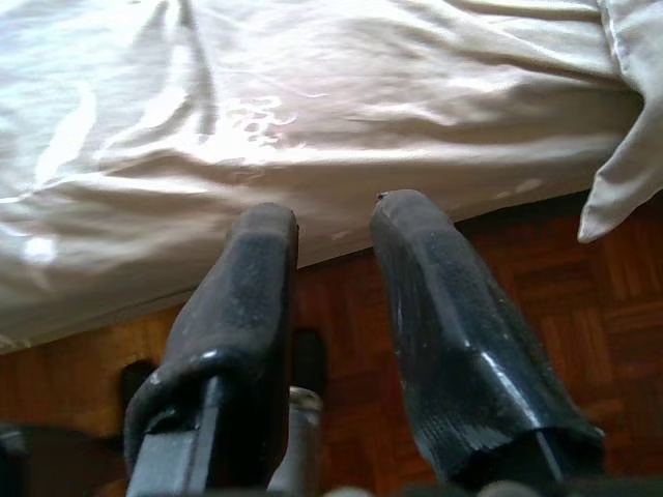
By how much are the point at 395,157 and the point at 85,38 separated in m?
0.21

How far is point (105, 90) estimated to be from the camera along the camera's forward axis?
0.26 metres

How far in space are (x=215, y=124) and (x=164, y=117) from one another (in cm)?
3.3

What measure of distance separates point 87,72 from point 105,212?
0.09 meters

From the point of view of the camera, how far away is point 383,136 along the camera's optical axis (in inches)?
10.29

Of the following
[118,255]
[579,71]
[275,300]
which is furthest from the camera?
[118,255]

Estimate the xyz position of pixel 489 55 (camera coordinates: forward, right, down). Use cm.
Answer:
(24.6, 9.6, -11.3)

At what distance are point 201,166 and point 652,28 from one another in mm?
253

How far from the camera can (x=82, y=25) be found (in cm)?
26.3

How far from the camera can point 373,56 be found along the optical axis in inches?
9.92

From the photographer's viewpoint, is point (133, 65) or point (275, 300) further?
point (133, 65)

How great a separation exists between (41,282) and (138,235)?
87 millimetres

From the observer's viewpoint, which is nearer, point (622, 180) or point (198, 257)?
point (622, 180)

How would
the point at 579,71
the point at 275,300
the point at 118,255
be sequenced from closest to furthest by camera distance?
1. the point at 275,300
2. the point at 579,71
3. the point at 118,255

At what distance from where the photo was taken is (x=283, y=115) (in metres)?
0.26

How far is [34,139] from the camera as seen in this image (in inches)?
10.44

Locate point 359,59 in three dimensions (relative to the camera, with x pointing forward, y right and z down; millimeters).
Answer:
(253, 19, -113)

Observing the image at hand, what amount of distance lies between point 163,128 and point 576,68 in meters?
0.25

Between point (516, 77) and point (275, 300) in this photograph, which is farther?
point (516, 77)

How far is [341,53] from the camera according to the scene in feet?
0.83

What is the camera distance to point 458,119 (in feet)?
0.85

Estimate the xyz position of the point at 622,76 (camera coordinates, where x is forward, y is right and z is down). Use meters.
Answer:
(0.218, 0.155, -0.089)

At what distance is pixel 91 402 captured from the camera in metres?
0.74
